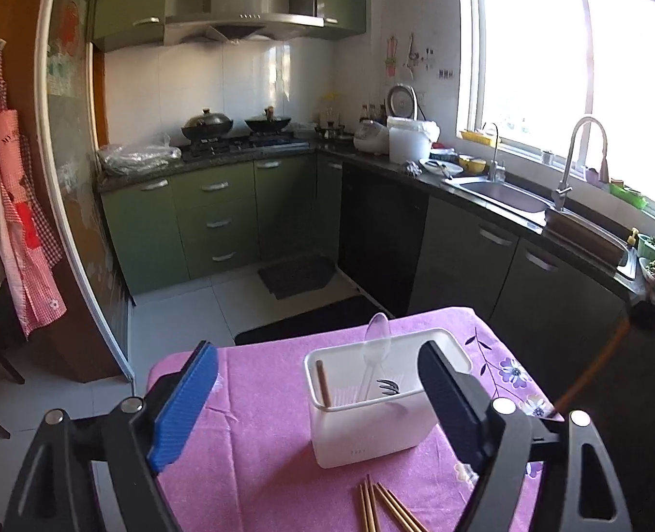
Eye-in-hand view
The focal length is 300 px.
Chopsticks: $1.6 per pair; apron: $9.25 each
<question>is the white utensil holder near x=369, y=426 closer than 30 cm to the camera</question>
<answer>Yes</answer>
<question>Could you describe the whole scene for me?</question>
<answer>This is a kitchen with green cabinets, a dark countertop, a stove with two dark pans and a sink under a bright window. In front is a table with a pink flowered cloth, holding a white container of utensils and some loose chopsticks. Black gripper arms, one with a blue pad showing, come in from the bottom corners.</answer>
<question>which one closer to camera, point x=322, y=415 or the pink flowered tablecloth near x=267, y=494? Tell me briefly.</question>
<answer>It looks like point x=322, y=415 is nearer.</answer>
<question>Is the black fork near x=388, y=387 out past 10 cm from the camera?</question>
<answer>Yes</answer>
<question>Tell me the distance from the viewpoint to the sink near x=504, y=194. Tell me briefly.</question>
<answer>It's 112.9 cm away.</answer>
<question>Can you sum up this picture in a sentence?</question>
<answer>A gripper reaches over a table covered with a pink cloth, where a white container holds some utensils, in a kitchen with green cabinets.</answer>
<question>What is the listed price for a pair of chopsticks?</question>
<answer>$1.6 per pair</answer>
